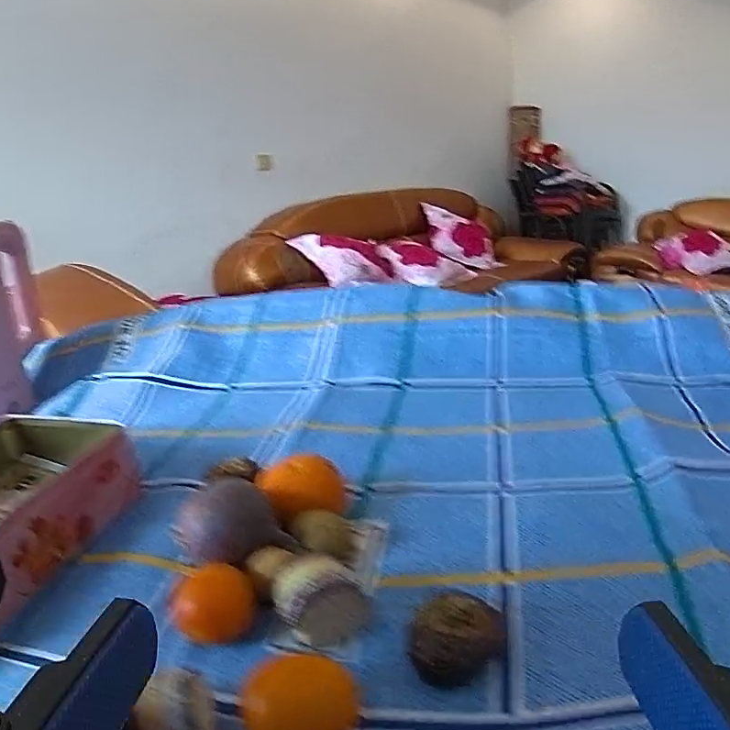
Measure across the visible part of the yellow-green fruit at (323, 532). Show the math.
Physical size: about 3.2 cm
Edges: (292, 522), (355, 543)
Size in pixels = sqrt((355 - 292)^2 + (543 - 522)^2) = 66 px
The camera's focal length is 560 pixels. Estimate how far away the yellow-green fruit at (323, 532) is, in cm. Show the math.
Distance = focal length * physical size / size in pixels = 560 * 3.2 / 66 = 27.2 cm
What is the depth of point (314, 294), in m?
0.546
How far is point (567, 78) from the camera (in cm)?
360.9
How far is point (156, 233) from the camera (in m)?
2.344
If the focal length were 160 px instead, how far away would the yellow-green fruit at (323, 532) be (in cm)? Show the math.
Distance = focal length * physical size / size in pixels = 160 * 3.2 / 66 = 7.8 cm
